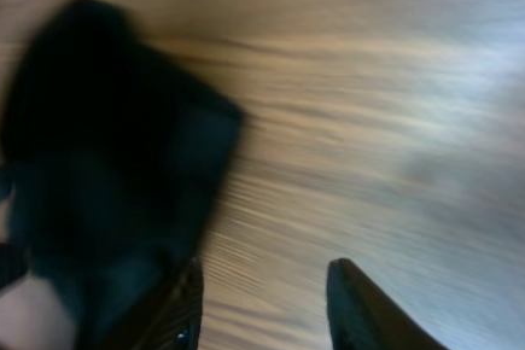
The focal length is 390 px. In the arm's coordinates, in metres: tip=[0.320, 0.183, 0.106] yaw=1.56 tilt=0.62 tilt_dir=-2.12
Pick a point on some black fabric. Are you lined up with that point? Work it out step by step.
Black fabric: at (120, 130)
Going straight down, the gripper lands at: (386, 182)
Offset right in the picture ≈ -0.183 m
Offset up in the picture ≈ 0.014 m
Picture right, in the arm's axes = (cos(yaw), sin(yaw)) = (cos(1.56), sin(1.56)) = (0.011, 1.000)
Picture up, in the arm's axes = (-sin(yaw), cos(yaw)) = (-1.000, 0.011)
Move = offset right × picture right + offset up × picture up = -0.183 × (0.011, 1.000) + 0.014 × (-1.000, 0.011) = (-0.016, -0.183) m
New position = tip + move = (0.320, 0.183) + (-0.016, -0.183) = (0.304, 0.000) m
Distance to move = √((-0.016)² + (-0.183)²) = 0.184 m
Lined up (within 0.02 m)? 0.184 ≥ 0.02, so no
